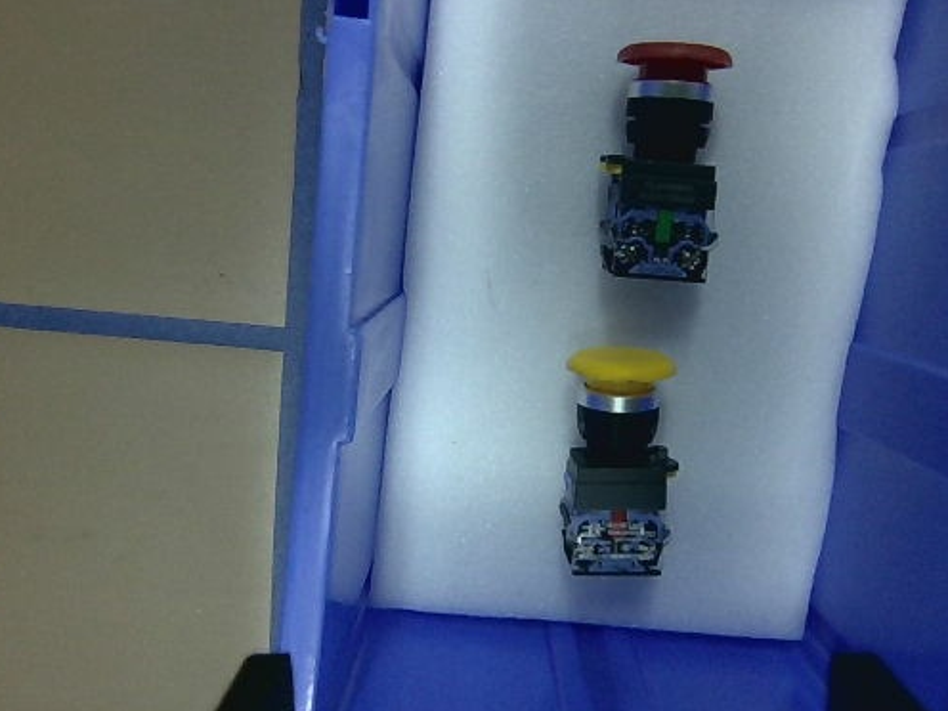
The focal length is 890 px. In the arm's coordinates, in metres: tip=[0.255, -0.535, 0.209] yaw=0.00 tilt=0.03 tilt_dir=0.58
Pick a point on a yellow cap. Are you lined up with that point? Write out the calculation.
Yellow cap: at (612, 369)
Going straight down, the gripper lands at: (525, 458)
Gap right in the picture ≈ 0.029 m
Gap up in the picture ≈ 0.037 m
Picture right, in the arm's axes = (cos(yaw), sin(yaw)) = (cos(0.00), sin(0.00)) = (1.000, 0.000)
Picture up, in the arm's axes = (-sin(yaw), cos(yaw)) = (0.000, 1.000)
Move = gap right × picture right + gap up × picture up = 0.029 × (1.000, 0.000) + 0.037 × (0.000, 1.000) = (0.029, 0.037) m
Goal = tip + move = (0.255, -0.535) + (0.029, 0.037) = (0.284, -0.498) m
Length of the move = √(0.029² + 0.037²) = 0.047 m
Lined up (within 0.02 m)? 0.047 ≥ 0.02, so no
